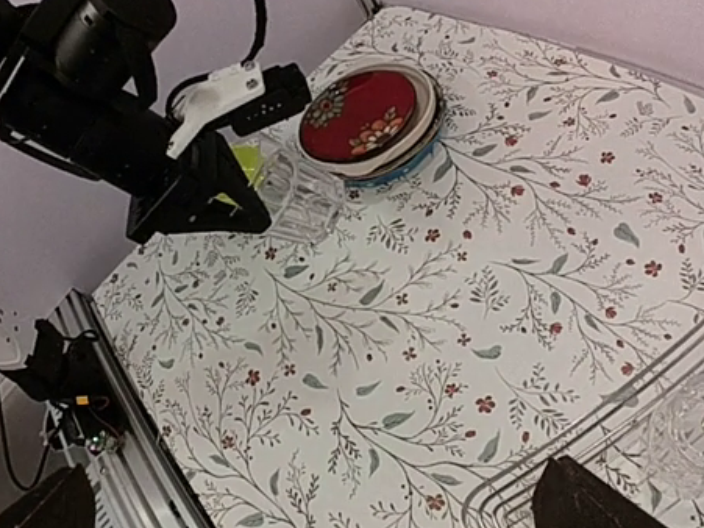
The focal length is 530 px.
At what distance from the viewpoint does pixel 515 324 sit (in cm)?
48.0

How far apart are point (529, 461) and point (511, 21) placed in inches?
23.14

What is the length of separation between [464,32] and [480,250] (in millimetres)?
379

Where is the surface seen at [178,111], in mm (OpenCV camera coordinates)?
(-108, -95, 312)

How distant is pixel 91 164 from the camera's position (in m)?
0.298

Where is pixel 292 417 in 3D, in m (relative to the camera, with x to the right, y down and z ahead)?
(-0.059, 0.157, 0.525)

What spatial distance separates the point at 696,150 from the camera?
18.77 inches

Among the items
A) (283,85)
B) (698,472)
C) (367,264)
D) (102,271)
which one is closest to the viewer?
(283,85)

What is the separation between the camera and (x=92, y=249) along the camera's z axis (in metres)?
0.794

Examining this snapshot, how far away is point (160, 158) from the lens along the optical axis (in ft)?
1.027

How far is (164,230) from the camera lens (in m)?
0.334

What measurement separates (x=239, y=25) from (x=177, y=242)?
0.356 metres

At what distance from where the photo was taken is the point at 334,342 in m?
0.553

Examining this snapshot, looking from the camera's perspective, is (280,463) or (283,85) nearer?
(283,85)

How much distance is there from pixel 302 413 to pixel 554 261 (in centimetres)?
29.1

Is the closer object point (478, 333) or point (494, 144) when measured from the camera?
point (478, 333)

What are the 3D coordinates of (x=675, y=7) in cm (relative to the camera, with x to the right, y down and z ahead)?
(36.3, -27.2, 46.5)

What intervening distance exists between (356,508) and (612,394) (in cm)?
24.4

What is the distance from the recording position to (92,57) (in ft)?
0.786

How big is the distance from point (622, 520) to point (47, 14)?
0.304 meters

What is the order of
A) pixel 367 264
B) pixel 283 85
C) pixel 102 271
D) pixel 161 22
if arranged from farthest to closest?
1. pixel 102 271
2. pixel 367 264
3. pixel 283 85
4. pixel 161 22

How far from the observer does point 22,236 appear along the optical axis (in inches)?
27.75

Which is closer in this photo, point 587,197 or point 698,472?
point 698,472
